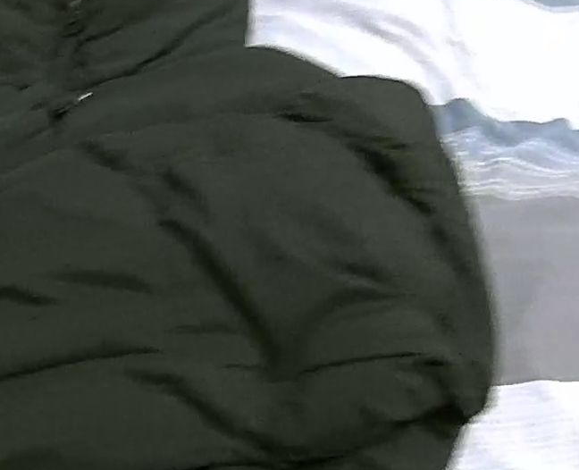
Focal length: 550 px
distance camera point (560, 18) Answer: Approx. 677 millimeters.
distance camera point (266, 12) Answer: Approx. 545 millimeters.
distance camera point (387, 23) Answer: Approx. 545 millimeters.
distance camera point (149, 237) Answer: Approx. 219 millimeters.
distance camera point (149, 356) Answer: Approx. 190 millimeters.
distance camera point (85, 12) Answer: Approx. 395 millimeters.
